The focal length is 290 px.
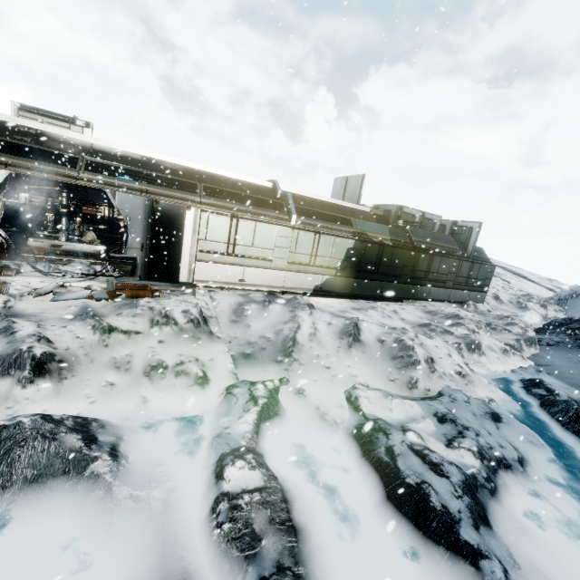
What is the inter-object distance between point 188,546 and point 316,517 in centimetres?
174

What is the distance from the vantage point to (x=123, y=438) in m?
4.69

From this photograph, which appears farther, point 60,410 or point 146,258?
point 146,258

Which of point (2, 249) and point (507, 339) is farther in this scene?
point (507, 339)

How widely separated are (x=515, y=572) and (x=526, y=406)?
6.71 meters

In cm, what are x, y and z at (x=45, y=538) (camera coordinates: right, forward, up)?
(-286, 340, -292)

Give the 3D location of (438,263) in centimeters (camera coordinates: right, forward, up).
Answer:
(810, 1586, 146)

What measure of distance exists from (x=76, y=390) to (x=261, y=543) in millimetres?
4165

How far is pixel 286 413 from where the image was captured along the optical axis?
613cm

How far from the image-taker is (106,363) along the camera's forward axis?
584 cm

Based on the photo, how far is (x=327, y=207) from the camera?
1487 cm

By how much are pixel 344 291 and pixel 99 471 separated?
11243mm

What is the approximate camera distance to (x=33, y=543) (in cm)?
334

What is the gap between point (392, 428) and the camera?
5.77 m

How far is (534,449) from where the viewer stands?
21.4ft

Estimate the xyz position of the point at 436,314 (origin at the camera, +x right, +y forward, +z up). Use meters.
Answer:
(7.04, 13.95, -1.16)

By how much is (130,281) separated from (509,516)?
10642 millimetres

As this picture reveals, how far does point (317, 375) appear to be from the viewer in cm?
741

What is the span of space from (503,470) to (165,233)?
426 inches

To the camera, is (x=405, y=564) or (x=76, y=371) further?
(x=76, y=371)

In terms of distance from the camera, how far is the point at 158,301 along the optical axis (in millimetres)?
8047

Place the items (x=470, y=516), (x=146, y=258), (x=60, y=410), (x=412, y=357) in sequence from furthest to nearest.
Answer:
(x=146, y=258) → (x=412, y=357) → (x=60, y=410) → (x=470, y=516)

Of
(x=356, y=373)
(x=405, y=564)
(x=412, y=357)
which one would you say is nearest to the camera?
(x=405, y=564)
